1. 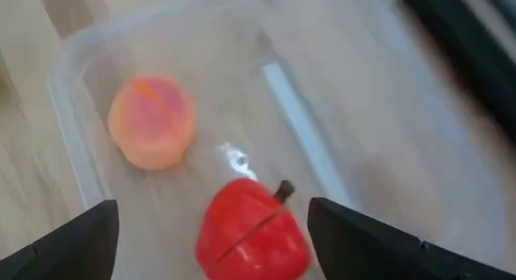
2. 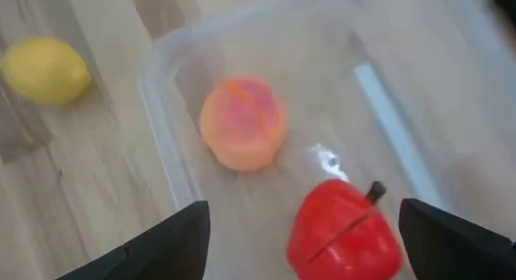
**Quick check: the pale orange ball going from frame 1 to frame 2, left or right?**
right

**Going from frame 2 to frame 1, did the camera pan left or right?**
right

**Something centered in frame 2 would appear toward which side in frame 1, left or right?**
left

